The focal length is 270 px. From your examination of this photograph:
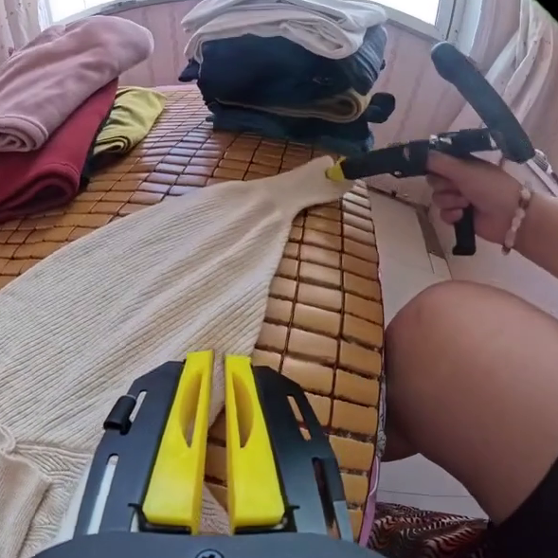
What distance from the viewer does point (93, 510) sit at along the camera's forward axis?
1.45 inches

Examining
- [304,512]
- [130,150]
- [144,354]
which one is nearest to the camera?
[304,512]

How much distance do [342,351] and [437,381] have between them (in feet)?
0.299

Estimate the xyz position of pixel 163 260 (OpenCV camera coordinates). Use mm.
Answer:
(-109, -22, 244)

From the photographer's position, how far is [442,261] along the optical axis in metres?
1.534

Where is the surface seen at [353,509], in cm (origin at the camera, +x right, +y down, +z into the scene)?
(6.5, 15.7, 14.3)

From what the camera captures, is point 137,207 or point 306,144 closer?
point 137,207

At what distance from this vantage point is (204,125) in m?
0.488

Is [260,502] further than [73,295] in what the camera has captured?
No

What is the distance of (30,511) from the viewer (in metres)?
0.078

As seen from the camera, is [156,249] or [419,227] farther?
[419,227]

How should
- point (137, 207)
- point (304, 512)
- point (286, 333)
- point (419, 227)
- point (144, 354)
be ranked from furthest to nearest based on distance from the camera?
point (419, 227) > point (137, 207) > point (286, 333) > point (144, 354) > point (304, 512)

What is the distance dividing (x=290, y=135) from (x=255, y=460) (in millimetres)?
515

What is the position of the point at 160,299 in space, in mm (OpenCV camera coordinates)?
(-99, 15, 212)

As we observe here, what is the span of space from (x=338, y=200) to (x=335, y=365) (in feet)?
0.777

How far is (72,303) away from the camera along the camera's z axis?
196mm

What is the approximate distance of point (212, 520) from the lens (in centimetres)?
11.3

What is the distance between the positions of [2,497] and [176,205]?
13.35 inches

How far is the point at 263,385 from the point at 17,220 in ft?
1.432

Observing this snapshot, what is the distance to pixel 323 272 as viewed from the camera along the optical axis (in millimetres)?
275

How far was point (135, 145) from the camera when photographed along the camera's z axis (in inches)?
16.32

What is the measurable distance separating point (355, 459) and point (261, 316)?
0.135 m

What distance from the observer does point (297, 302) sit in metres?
0.245
